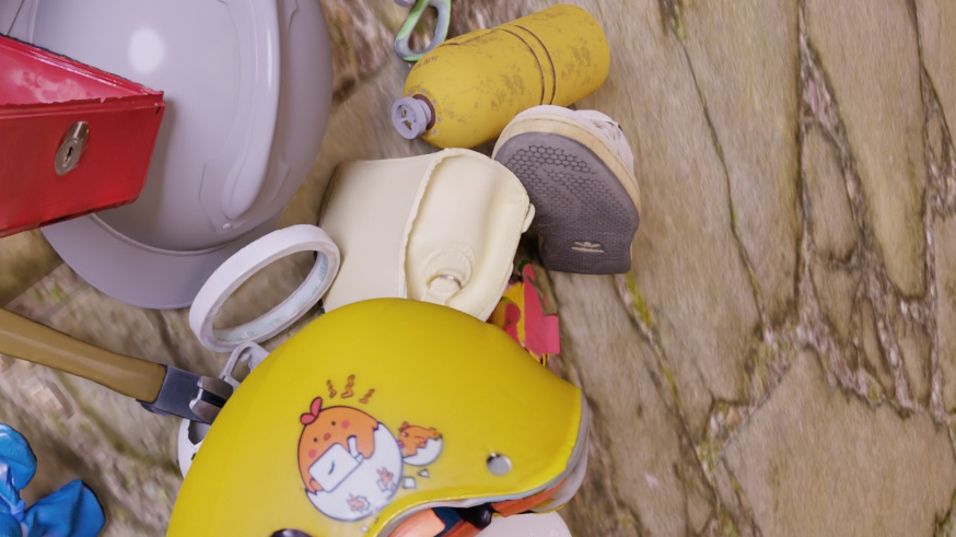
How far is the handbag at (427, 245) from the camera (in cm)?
60.1
